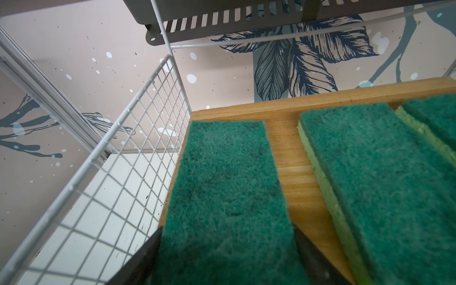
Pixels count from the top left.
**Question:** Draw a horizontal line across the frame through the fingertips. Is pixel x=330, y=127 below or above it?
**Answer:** Above.

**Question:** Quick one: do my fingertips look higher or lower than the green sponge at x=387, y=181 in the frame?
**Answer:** Lower.

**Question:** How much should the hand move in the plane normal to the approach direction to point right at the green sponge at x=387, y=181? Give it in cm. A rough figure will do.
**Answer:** 9 cm right; 3 cm up.

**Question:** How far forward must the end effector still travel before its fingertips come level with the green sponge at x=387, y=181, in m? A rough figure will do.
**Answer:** About 0.01 m.

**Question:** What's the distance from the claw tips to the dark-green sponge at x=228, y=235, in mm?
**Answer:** About 11 mm.

